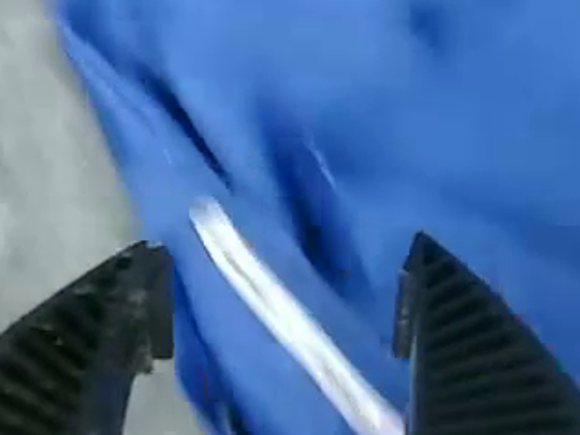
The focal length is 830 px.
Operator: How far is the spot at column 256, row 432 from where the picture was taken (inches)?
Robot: 9.5 in from the camera.
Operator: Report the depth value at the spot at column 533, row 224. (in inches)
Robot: Somewhere near 9.1 in.
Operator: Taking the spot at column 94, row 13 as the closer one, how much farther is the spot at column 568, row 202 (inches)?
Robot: The gap is 1.6 in.
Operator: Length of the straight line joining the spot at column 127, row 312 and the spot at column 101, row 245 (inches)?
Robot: About 4.2 in apart.
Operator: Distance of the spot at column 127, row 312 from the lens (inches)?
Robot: About 4.6 in from the camera.
